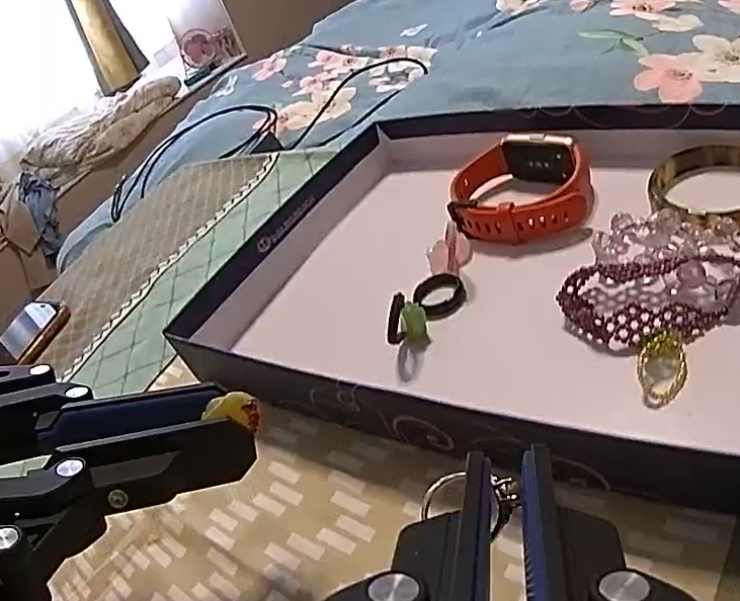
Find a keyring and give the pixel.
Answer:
(445, 493)

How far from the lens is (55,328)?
42.3 centimetres

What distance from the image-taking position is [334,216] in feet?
1.159

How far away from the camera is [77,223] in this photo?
206.6 centimetres

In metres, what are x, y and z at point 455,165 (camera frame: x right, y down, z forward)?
(0.047, -0.078, 0.350)

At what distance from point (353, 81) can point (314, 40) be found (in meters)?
0.331

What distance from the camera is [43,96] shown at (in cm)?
224.2

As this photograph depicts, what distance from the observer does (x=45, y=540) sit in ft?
0.385

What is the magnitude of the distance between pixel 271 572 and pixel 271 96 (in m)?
0.924

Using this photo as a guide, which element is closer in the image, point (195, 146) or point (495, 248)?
point (495, 248)

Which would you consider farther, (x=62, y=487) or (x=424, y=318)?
(x=424, y=318)

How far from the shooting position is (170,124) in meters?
2.284

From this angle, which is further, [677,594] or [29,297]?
[29,297]

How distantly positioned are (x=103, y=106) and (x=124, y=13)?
0.476 metres

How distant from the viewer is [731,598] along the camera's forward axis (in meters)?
0.123

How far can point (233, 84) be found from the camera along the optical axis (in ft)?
3.779

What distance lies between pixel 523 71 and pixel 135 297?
1.320 feet

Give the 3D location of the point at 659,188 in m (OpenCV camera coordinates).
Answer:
(0.128, -0.051, 0.254)
